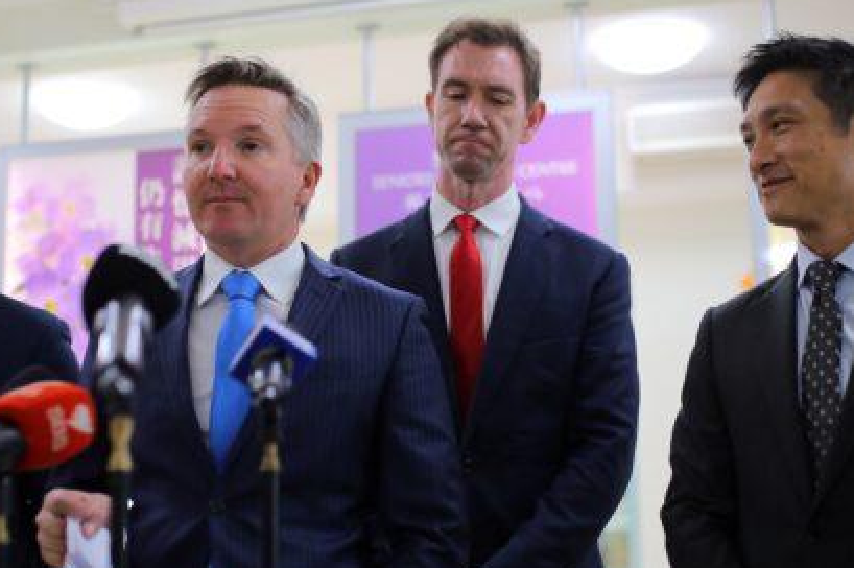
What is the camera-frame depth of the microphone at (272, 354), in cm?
129.9
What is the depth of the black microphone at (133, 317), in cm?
126.7
